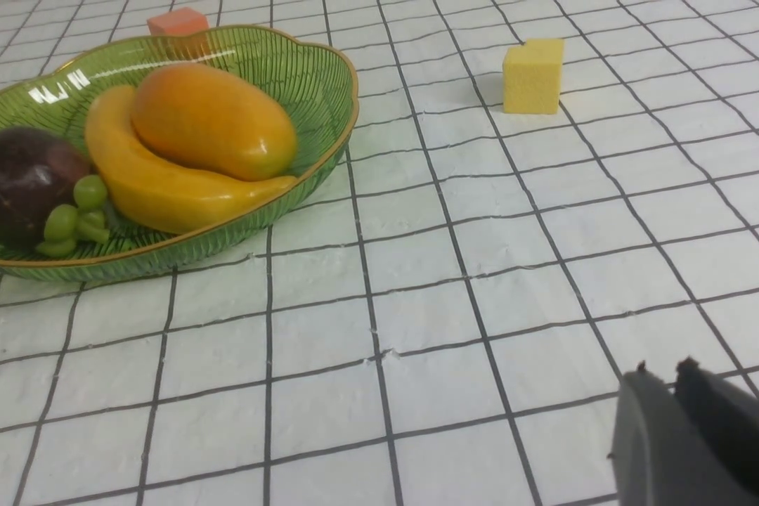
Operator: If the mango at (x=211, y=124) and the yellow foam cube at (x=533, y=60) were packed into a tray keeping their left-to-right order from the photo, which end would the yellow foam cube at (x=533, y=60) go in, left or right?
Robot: Right
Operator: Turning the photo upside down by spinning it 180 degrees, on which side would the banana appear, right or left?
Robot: Right
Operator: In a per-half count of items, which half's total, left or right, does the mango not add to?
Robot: Right
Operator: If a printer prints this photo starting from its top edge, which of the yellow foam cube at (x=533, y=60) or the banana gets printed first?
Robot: The yellow foam cube
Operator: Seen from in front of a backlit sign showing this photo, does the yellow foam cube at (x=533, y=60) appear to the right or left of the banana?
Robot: Right
